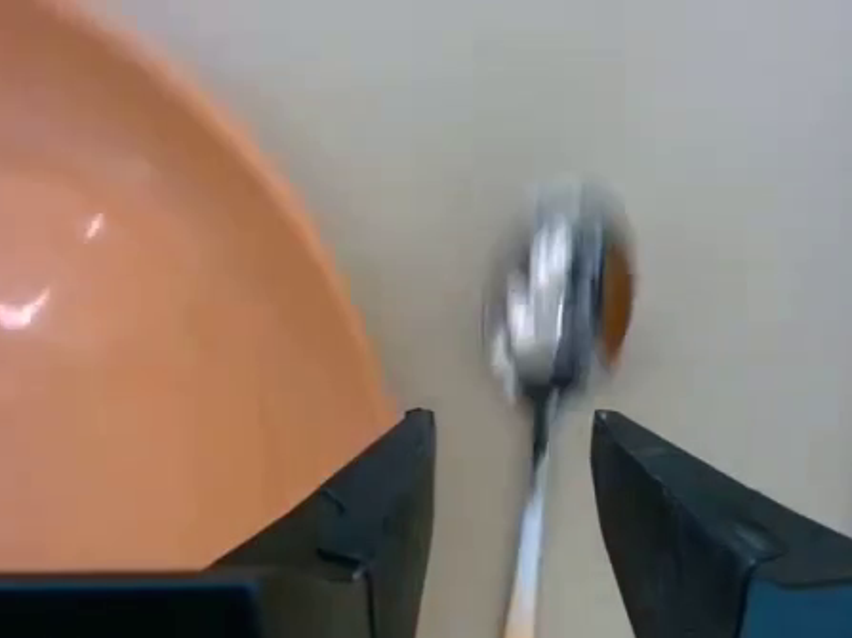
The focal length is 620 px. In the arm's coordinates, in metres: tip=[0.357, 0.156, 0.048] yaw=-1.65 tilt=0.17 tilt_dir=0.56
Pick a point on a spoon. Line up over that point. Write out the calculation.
Spoon: at (559, 305)
Where the gripper would land: (533, 359)
Gap right in the image ≈ 0.007 m
Gap up in the image ≈ 0.016 m
Image right, in the arm's axes = (cos(yaw), sin(yaw)) = (cos(-1.65), sin(-1.65)) = (-0.079, -0.997)
Image up, in the arm's axes = (-sin(yaw), cos(yaw)) = (0.997, -0.079)
Move = gap right * image right + gap up * image up = 0.007 * (-0.079, -0.997) + 0.016 * (0.997, -0.079) = (0.015, -0.008) m
Target = tip + move = (0.357, 0.156) + (0.015, -0.008) = (0.372, 0.148) m
Distance to move = sqrt(0.015^2 + (-0.008)^2) = 0.017 m
Lined up already (within 0.02 m)? 0.017 < 0.02, so yes
